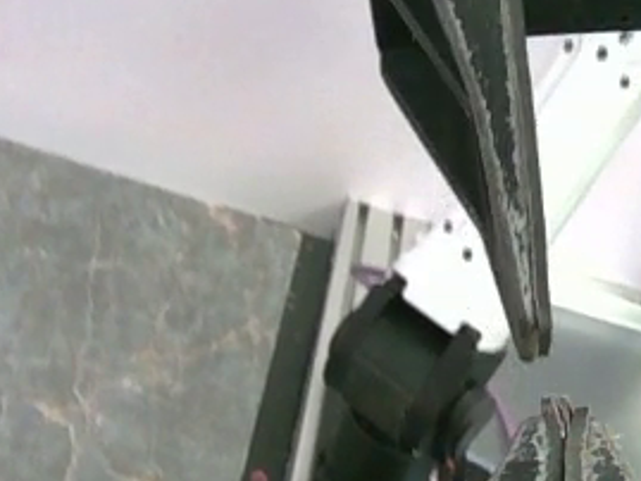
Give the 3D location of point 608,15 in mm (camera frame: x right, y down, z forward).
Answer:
(58, -46, 203)

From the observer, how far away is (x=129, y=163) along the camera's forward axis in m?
0.840

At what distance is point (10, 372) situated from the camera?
2.083ft

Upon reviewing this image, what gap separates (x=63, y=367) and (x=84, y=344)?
0.084 feet

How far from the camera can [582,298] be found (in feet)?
2.787

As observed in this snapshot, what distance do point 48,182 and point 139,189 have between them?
6.0 centimetres

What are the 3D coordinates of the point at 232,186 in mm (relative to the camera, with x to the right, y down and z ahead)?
(-63, -41, 847)

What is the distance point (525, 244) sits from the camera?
6.10 inches

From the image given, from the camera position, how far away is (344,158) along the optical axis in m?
0.844

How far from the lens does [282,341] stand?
0.716m

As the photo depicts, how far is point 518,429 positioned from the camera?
0.704 meters

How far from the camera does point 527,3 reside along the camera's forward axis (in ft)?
0.665

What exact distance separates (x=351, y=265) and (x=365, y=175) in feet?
0.308

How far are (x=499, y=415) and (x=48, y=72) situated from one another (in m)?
0.420

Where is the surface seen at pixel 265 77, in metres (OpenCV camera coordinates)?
(-0.036, -0.122, 0.816)

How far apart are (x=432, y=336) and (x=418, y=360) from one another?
0.014 metres

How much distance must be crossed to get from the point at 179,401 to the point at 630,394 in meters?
0.341

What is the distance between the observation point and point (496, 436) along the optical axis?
68.4 centimetres
